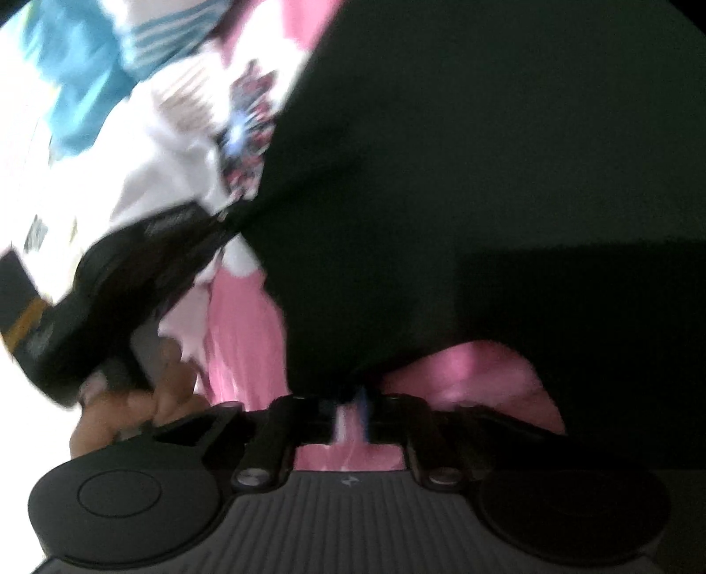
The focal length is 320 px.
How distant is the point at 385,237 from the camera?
0.124 m

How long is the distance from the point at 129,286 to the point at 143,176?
0.547 ft

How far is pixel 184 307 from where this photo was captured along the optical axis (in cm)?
29.8

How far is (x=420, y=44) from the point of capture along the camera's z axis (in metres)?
0.096

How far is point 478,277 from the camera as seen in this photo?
98 millimetres

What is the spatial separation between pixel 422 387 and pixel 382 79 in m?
0.125

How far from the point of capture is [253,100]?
0.685 feet

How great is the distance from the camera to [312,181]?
145 mm

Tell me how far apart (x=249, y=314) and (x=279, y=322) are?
0.044 metres

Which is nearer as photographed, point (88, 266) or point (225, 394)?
point (88, 266)

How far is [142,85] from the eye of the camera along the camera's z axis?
0.199 m

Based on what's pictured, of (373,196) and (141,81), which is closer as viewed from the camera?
(373,196)

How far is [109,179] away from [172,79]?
13.7 cm

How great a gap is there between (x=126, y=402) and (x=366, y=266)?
0.415 ft

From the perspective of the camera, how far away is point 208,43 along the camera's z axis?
24.4 cm

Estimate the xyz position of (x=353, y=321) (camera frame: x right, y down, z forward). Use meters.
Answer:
(0.001, 0.008, 0.137)

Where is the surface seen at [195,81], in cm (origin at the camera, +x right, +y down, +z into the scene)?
(-15.7, -22.3, 25.1)

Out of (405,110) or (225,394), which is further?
(225,394)

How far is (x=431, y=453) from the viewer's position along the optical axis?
0.218 feet

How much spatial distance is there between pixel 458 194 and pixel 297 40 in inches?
6.39

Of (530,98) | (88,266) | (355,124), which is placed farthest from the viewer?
(355,124)

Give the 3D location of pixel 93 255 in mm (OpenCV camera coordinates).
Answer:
(-102, -18, 100)

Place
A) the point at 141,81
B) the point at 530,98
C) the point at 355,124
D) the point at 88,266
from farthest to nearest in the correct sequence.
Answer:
the point at 141,81
the point at 355,124
the point at 88,266
the point at 530,98
